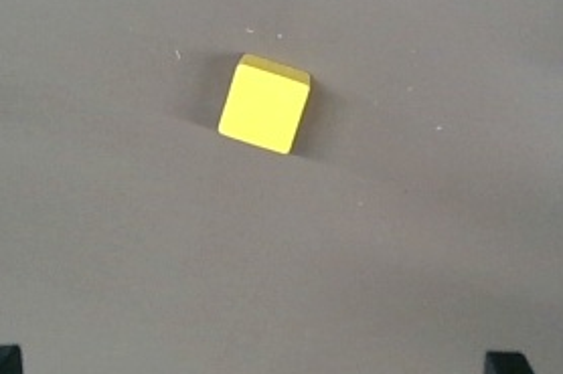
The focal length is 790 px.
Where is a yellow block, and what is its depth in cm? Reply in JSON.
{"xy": [270, 91], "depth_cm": 51.2}
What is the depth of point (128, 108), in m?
0.569
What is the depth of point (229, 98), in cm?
51.5
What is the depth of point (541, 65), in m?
0.553
